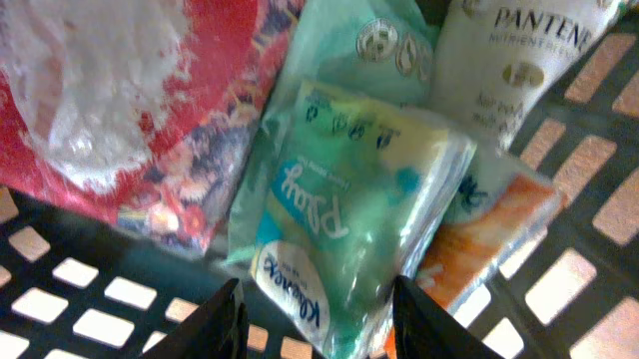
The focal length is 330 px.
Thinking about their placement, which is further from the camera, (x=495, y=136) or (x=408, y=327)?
(x=495, y=136)

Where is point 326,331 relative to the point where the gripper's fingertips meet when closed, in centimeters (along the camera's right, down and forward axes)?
(0.3, 1.2, 0.2)

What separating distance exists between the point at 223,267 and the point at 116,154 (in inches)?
4.59

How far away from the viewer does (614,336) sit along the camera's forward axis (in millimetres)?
94

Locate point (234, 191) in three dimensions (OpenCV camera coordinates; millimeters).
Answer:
(-33, 4, 124)

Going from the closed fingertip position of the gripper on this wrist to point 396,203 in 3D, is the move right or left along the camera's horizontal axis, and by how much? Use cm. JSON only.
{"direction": "right", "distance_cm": 2.1}

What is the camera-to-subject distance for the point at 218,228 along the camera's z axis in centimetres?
12.9

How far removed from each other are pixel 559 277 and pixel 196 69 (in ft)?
0.462

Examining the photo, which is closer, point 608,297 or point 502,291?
point 608,297

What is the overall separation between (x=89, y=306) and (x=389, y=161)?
0.590ft

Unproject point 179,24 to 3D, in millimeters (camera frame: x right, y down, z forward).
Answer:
(-42, -46, 95)

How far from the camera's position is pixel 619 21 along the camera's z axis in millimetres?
122

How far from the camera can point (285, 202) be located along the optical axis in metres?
0.105

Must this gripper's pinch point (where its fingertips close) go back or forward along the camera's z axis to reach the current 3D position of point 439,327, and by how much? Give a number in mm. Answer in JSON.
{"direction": "back", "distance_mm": 31}

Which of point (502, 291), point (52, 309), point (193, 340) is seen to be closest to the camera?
point (193, 340)

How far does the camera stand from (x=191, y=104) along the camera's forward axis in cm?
10.6

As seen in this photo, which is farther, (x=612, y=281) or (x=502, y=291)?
(x=502, y=291)

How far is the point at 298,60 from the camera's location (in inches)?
4.19

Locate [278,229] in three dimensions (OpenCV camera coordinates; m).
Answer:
(-0.014, 0.016, 0.107)

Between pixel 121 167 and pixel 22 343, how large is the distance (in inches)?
4.31

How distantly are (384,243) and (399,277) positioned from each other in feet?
0.036

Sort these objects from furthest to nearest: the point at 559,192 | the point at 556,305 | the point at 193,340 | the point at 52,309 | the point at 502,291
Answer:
1. the point at 52,309
2. the point at 502,291
3. the point at 556,305
4. the point at 559,192
5. the point at 193,340

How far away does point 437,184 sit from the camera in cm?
8.5

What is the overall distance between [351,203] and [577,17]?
92 mm

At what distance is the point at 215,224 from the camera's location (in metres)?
0.127

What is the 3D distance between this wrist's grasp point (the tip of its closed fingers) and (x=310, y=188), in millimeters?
31

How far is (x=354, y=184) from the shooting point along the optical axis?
0.297 feet
